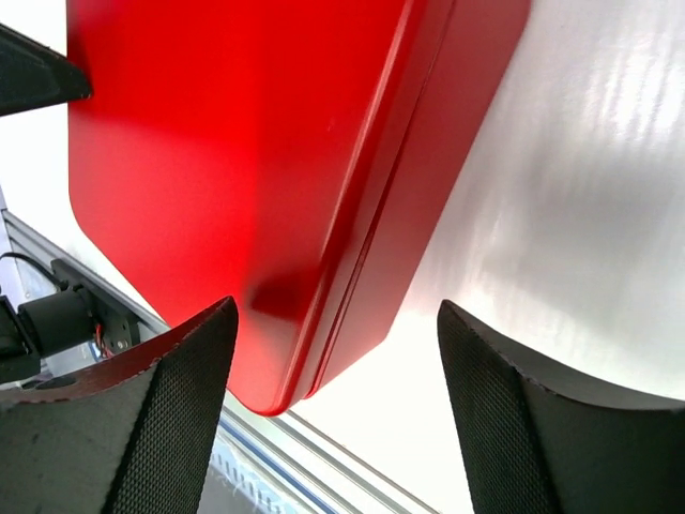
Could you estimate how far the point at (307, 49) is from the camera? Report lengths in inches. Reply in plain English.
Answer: Around 4 inches.
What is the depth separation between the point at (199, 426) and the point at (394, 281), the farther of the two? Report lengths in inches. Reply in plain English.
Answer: It's 2 inches farther away.
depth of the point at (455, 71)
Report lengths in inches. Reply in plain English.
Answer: 4 inches.
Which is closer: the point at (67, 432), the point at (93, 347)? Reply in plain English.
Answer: The point at (67, 432), I think.
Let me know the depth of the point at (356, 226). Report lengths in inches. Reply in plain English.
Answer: Roughly 5 inches.
